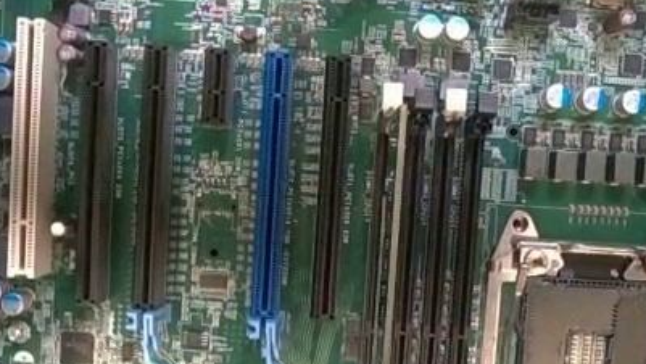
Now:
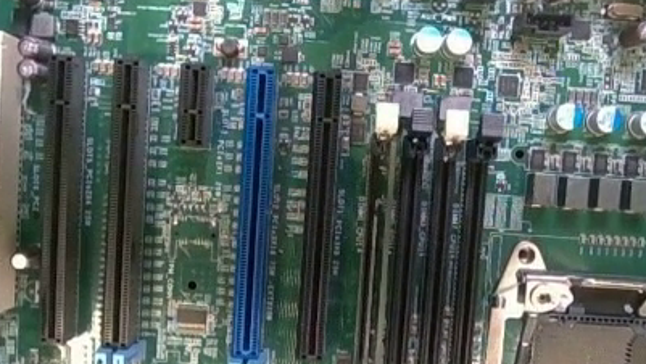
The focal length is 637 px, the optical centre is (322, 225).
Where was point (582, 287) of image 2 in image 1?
[571, 253]
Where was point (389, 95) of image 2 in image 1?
[393, 78]
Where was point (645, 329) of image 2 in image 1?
[629, 291]
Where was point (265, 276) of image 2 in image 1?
[281, 243]
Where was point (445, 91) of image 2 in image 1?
[445, 73]
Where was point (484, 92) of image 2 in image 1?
[480, 75]
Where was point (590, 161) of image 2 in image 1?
[578, 138]
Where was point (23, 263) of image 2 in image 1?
[61, 230]
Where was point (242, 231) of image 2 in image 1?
[260, 202]
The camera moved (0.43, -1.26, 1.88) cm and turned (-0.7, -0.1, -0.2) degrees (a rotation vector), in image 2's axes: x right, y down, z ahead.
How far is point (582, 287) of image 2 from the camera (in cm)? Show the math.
In image 1: (571, 253)
Lens distortion: small
Without the rotation = (571, 253) rotated by (0.7, 0.1, 0.2) degrees = (572, 246)
Parallax in y = 246 − 287 = -41 px
Pixels from centre = 246 − 225 = 21 px
Depth = (focal length × move down − pixels from centre × move ahead) / parallax = (637 × (-1.26) − 21 × 1.88) / (-41) = (-802.62 − 39.48) / (-41) = -842.1 / (-41) = 20.5 cm
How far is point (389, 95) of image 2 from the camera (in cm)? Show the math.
In image 1: (393, 78)
Lens distortion: small
Without the rotation = (393, 78) rotated by (0.7, 0.1, 0.2) degrees = (395, 70)
Parallax in y = 70 − 95 = -25 px
Pixels from centre = 70 − 225 = -155 px
Depth = (focal length × move down − pixels from centre × move ahead) / parallax = (637 × (-1.26) − (-155) × 1.88) / (-25) = (-802.62 − (-291.4)) / (-25) = -511.22 / (-25) = 20.4 cm
